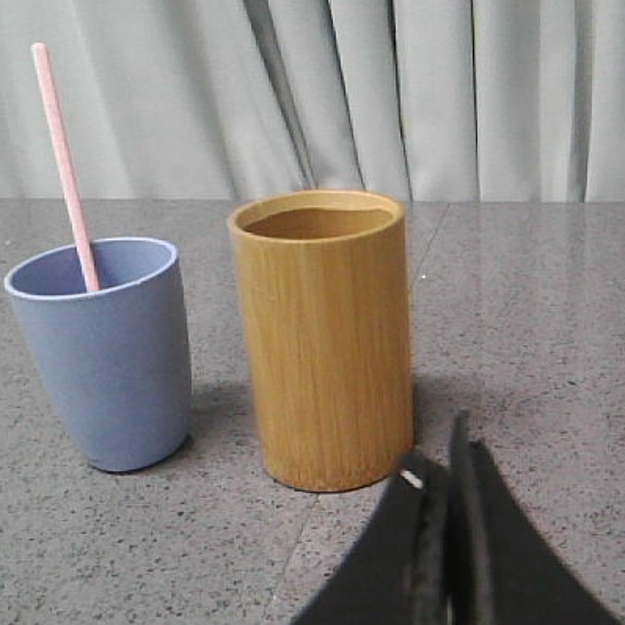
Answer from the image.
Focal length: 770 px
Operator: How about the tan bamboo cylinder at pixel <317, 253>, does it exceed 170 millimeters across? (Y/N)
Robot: N
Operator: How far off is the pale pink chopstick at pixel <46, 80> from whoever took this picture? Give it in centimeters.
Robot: Approximately 39.0 centimeters.
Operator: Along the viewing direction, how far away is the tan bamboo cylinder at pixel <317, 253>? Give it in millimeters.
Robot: The depth is 327 millimeters.
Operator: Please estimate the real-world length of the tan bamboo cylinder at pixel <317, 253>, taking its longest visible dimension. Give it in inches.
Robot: About 5.9 inches.
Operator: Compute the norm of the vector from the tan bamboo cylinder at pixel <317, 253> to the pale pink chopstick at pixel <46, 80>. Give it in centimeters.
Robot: Just about 18.2 centimeters.
